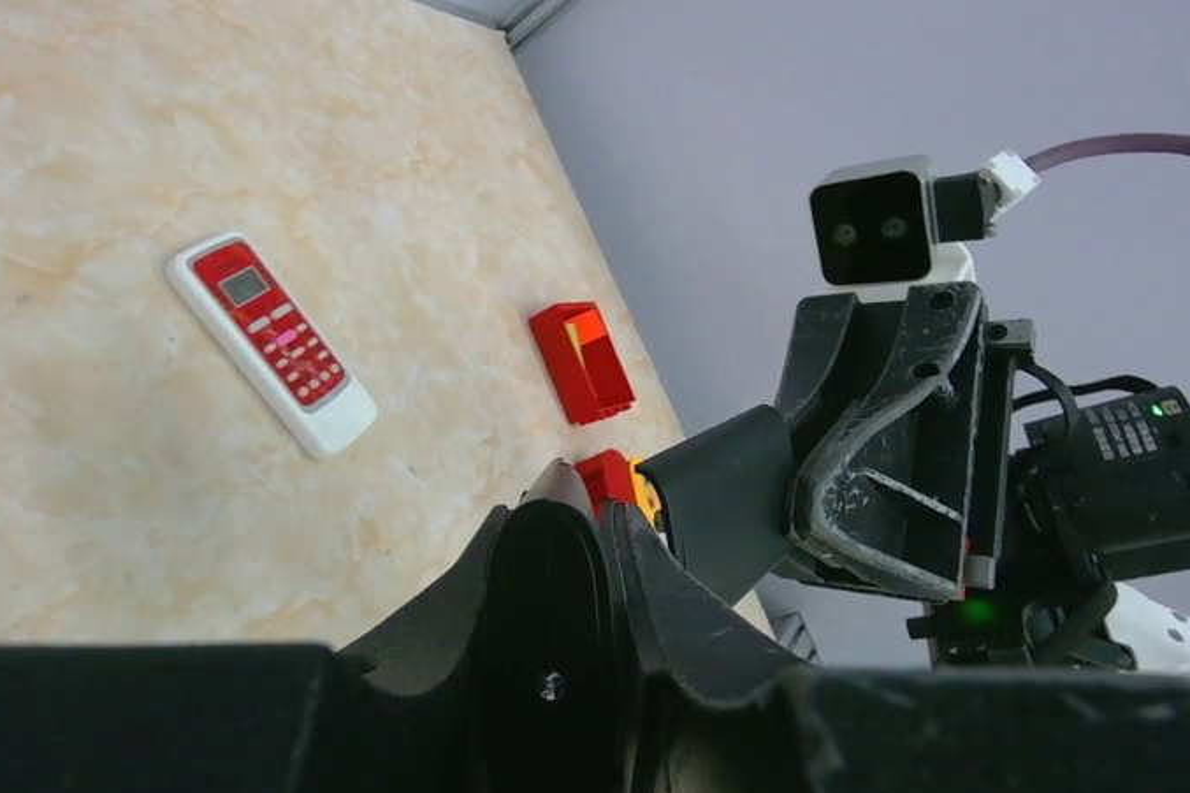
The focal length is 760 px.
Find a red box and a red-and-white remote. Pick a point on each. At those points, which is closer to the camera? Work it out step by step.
Red box: at (586, 370), depth ≈ 67.9 cm
Red-and-white remote: at (224, 280), depth ≈ 40.7 cm
Depths: 40.7 < 67.9
Closer to the camera: red-and-white remote
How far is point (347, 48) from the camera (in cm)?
59.1
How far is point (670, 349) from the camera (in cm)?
84.5
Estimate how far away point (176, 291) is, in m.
0.40
